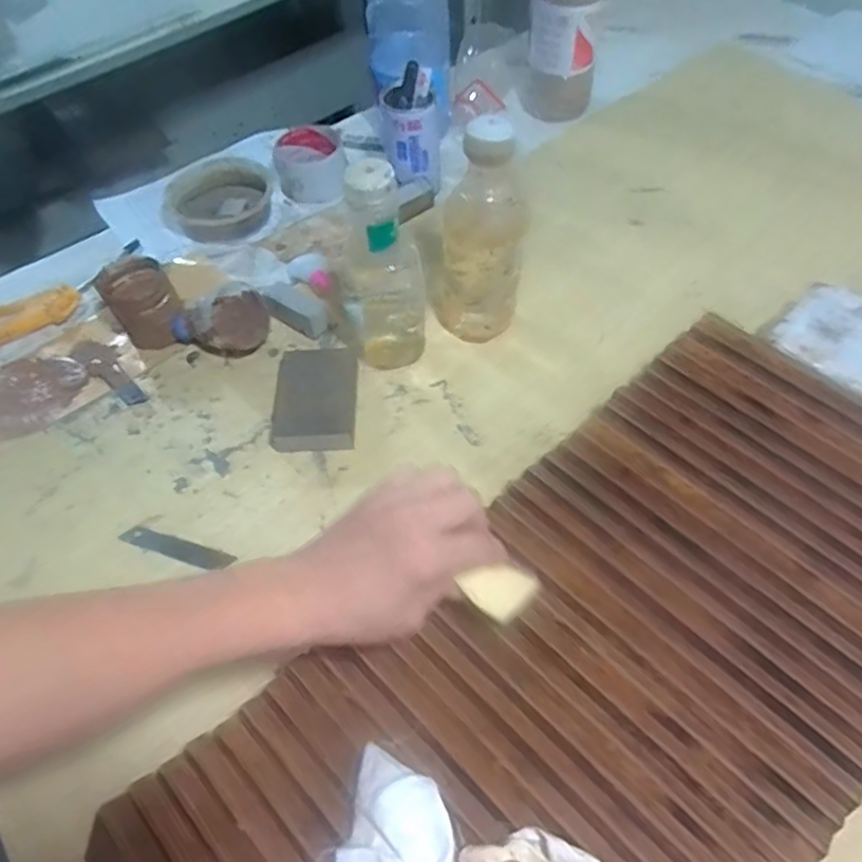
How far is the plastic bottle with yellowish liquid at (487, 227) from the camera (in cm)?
58.5
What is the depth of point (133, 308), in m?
0.64
